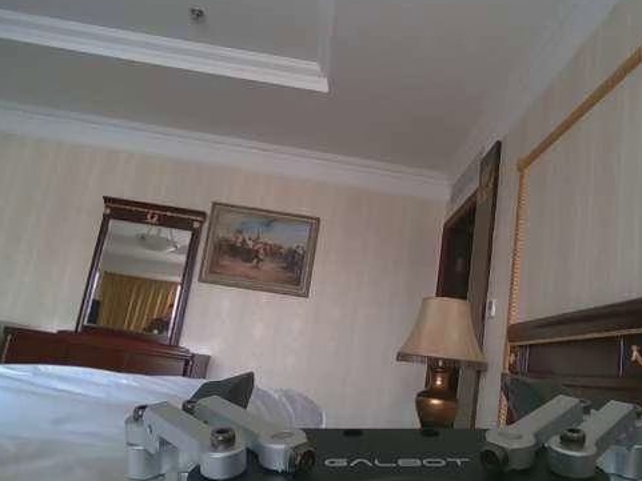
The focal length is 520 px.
From the viewpoint of this photo, pixel [421, 327] is two hundred thirty-nine centimetres away.
The range from the camera to pixel [31, 52] is three hundred fourteen centimetres.
Pixel [68, 175] lies at roughly three hundred eighty-five centimetres from the camera.
The camera depth at pixel [284, 248] is three hundred seventy-five centimetres.
Between pixel [16, 95] and pixel [574, 48], the nearer to the camera turns out to be pixel [574, 48].
By my estimate, pixel [426, 52] is two hundred fifty-three centimetres from the camera.
Pixel [31, 52] lies at a distance from pixel [574, 48] of about two hundred ninety-one centimetres.
Measured point to point, pixel [284, 248] and pixel [68, 175] are one hundred sixty-three centimetres apart.
